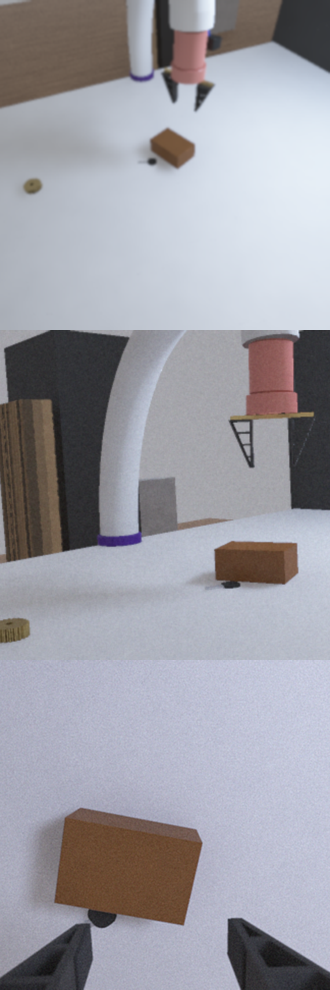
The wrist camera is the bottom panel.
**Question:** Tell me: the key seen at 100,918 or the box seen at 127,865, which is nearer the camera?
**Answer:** box

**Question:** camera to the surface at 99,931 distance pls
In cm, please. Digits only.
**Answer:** 28.3

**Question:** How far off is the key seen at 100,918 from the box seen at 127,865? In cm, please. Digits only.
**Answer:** 8.2

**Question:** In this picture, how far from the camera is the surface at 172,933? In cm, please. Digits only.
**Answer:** 28.5

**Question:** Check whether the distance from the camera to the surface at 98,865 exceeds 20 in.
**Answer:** no

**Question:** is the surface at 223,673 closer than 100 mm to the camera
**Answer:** no

